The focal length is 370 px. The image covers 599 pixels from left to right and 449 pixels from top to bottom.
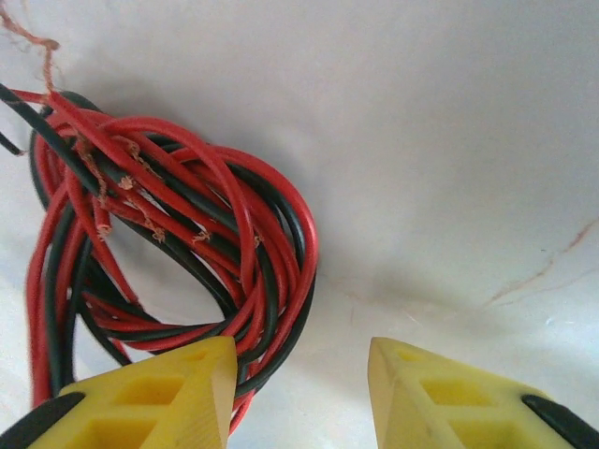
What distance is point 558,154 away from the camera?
0.227ft

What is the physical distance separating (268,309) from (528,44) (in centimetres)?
8.2

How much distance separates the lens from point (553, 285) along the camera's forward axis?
3.19 inches

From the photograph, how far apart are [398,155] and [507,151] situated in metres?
0.022

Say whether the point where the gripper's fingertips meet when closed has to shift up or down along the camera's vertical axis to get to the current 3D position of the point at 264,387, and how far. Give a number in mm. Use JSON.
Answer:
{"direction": "down", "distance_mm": 36}

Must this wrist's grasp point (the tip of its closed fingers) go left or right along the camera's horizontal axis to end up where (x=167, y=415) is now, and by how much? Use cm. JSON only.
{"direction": "left", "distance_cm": 2.2}

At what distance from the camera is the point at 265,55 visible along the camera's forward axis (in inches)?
3.40

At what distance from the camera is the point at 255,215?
3.72 inches

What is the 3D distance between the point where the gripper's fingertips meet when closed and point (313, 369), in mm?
45

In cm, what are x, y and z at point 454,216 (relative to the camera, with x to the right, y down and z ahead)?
(3.6, -0.2, 8.4)

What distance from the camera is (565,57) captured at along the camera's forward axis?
62mm

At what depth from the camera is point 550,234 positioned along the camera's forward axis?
0.076 m

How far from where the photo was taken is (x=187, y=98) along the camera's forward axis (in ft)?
0.336

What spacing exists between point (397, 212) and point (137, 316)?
0.327 ft

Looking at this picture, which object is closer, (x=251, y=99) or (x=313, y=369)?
(x=251, y=99)

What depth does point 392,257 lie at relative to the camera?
97 millimetres

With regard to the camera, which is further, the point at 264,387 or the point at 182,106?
the point at 264,387

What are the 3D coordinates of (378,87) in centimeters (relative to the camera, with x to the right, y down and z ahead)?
(1.7, -2.9, 7.8)

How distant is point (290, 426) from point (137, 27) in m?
0.160

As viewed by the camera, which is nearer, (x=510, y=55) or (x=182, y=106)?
(x=510, y=55)

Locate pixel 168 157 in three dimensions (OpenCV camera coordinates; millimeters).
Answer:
(-33, -17, 94)

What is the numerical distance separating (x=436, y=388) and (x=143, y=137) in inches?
3.57

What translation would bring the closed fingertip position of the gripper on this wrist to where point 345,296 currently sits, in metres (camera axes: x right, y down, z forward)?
(0.013, -0.012, 0.016)

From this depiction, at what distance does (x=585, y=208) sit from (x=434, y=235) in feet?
0.097

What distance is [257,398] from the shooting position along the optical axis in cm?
16.2

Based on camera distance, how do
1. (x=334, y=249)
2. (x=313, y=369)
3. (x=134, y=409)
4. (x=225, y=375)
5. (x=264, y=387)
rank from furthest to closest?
(x=264, y=387)
(x=313, y=369)
(x=334, y=249)
(x=225, y=375)
(x=134, y=409)

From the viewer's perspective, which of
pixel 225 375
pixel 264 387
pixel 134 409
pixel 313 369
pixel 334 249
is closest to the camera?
pixel 134 409
